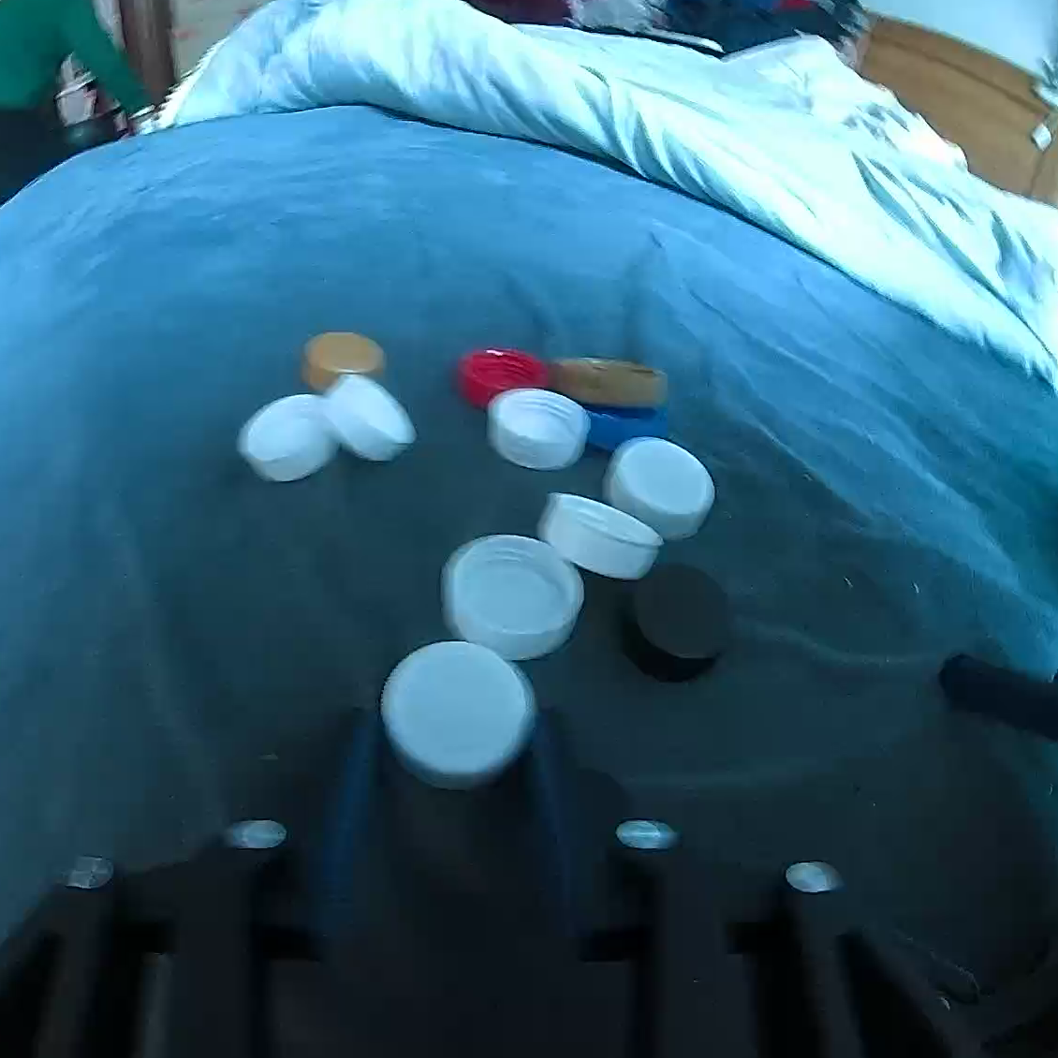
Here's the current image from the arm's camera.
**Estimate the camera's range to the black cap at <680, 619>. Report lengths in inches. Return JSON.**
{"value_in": 5.5}

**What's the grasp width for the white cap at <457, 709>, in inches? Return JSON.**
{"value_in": 1.3}

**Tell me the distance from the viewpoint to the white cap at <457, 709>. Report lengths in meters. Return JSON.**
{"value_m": 0.117}

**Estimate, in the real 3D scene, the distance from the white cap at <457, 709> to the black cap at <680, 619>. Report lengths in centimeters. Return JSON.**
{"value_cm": 6.5}

